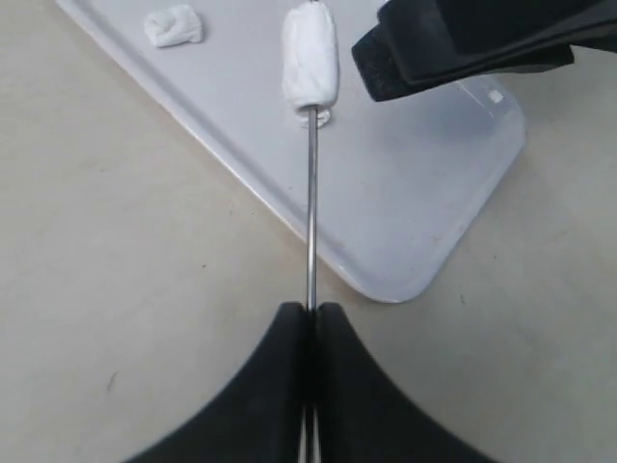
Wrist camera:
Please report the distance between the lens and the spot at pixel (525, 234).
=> approx. 297 mm
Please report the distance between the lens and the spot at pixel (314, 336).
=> approx. 101 mm
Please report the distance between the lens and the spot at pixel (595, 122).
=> approx. 373 mm
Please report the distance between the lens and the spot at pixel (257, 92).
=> approx. 265 mm
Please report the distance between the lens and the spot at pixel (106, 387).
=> approx. 184 mm
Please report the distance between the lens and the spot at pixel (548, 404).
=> approx. 253 mm
